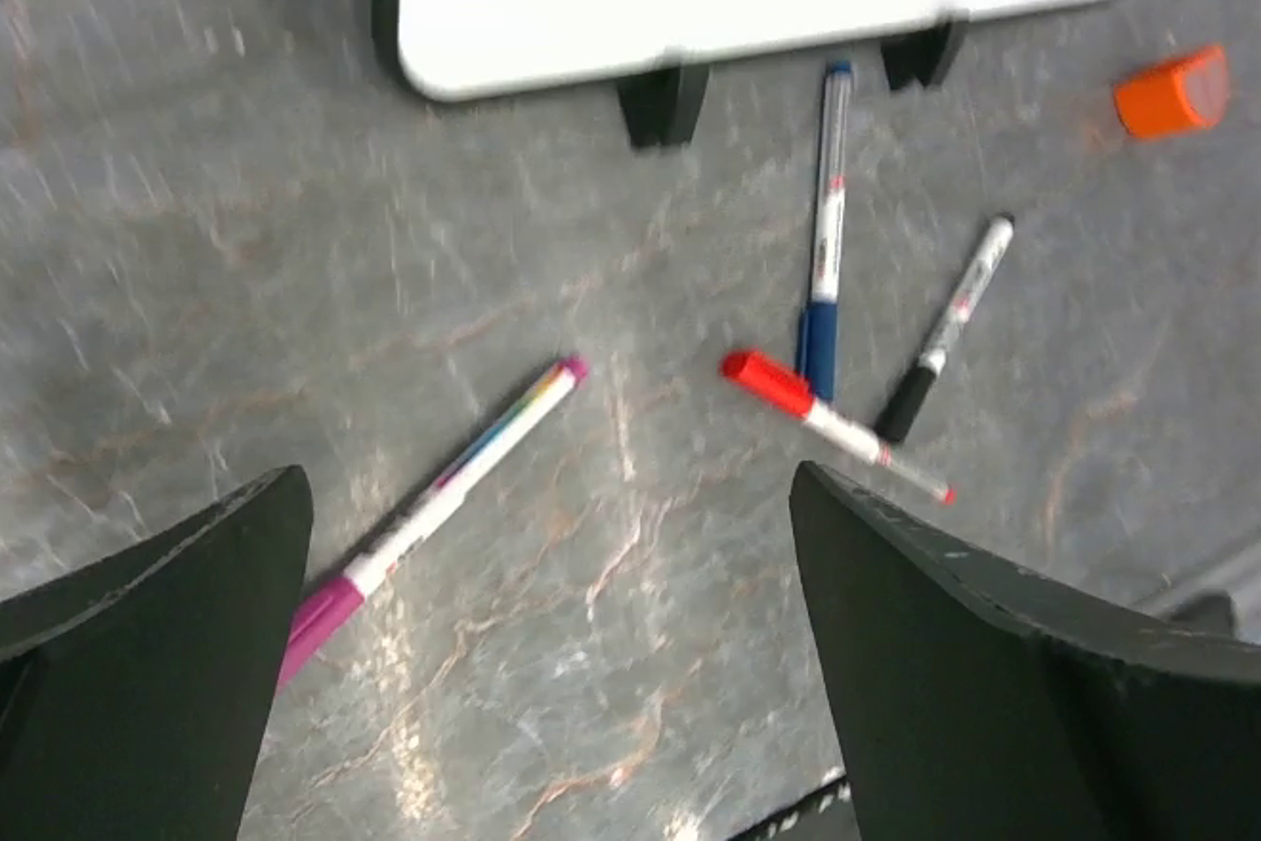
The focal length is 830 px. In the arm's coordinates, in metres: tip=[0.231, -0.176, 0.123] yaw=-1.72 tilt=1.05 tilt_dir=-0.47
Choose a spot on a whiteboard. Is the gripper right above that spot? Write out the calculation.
Whiteboard: at (539, 4)
Where the gripper would land: (377, 475)
Offset right in the image ≈ 0.030 m
Offset up in the image ≈ 0.129 m
Image right, in the arm's axes = (cos(yaw), sin(yaw)) = (cos(-1.72), sin(-1.72)) = (-0.149, -0.989)
Image up, in the arm's axes = (-sin(yaw), cos(yaw)) = (0.989, -0.149)
Move = offset right × image right + offset up × image up = 0.030 × (-0.149, -0.989) + 0.129 × (0.989, -0.149) = (0.123, -0.049) m
Target = tip + move = (0.231, -0.176) + (0.123, -0.049) = (0.354, -0.225) m
Distance to move = √(0.123² + (-0.049)²) = 0.132 m
Lined up (within 0.02 m)? 0.132 ≥ 0.02, so no
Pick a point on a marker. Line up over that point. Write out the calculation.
Marker: at (895, 421)
Where the gripper would land: (377, 475)
Offset right in the image ≈ 0.227 m
Offset up in the image ≈ 0.020 m
Image right, in the arm's axes = (cos(yaw), sin(yaw)) = (cos(-1.72), sin(-1.72)) = (-0.149, -0.989)
Image up, in the arm's axes = (-sin(yaw), cos(yaw)) = (0.989, -0.149)
Move = offset right × image right + offset up × image up = 0.227 × (-0.149, -0.989) + 0.020 × (0.989, -0.149) = (-0.014, -0.227) m
Target = tip + move = (0.231, -0.176) + (-0.014, -0.227) = (0.217, -0.403) m
Distance to move = √((-0.014)² + (-0.227)²) = 0.227 m
Lined up before the move (within 0.02 m)? 0.227 ≥ 0.02, so no
